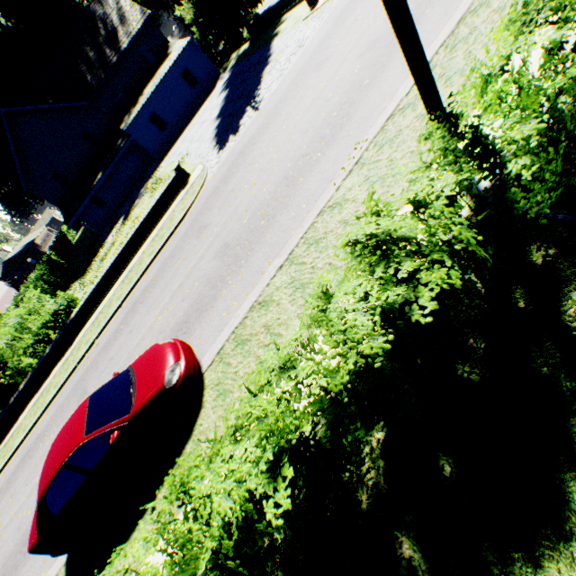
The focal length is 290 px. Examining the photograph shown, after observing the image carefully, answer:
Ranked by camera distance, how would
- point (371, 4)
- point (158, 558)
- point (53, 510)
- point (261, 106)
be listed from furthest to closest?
point (261, 106)
point (371, 4)
point (53, 510)
point (158, 558)

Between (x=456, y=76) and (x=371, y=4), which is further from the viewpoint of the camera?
(x=371, y=4)

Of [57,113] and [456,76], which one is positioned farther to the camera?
[57,113]

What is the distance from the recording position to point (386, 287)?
2.53 meters

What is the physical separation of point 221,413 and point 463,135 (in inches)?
225

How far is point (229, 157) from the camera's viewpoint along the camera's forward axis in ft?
43.9

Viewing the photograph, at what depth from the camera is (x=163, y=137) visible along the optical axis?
27.6 meters

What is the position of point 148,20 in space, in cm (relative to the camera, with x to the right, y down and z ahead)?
(-1326, -2538, 2730)

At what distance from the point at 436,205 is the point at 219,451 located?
3.36m

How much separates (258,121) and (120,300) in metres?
10.6

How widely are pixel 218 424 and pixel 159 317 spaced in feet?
18.7

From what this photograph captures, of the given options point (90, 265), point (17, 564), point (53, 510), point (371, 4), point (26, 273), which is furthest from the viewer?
point (26, 273)

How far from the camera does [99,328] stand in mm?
13992

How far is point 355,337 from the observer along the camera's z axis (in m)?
2.40

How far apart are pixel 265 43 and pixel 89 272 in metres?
22.1

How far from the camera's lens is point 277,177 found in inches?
358

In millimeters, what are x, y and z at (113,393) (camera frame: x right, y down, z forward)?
(-3841, 2332, 6352)

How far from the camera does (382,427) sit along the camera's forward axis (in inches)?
136

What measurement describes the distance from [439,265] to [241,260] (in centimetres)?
634

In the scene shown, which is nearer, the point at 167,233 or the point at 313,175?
the point at 313,175

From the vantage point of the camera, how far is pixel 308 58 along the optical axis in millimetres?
12578

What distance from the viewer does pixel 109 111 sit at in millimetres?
28688

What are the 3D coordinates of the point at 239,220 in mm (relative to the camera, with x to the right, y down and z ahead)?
(-1578, -2197, 9438)
